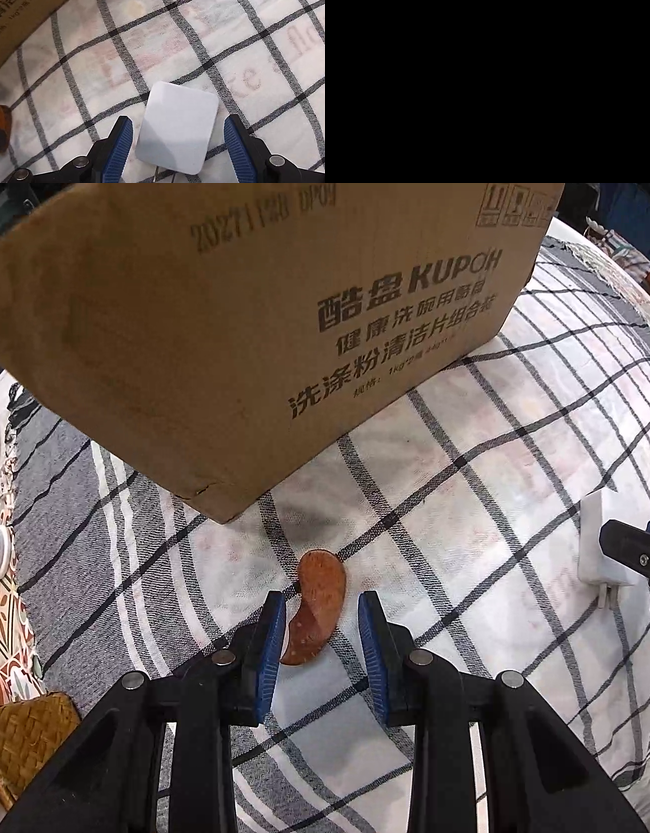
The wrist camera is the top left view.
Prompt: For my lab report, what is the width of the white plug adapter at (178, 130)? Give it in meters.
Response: 0.044 m.

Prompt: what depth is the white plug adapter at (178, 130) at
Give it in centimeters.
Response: 12.8 cm.

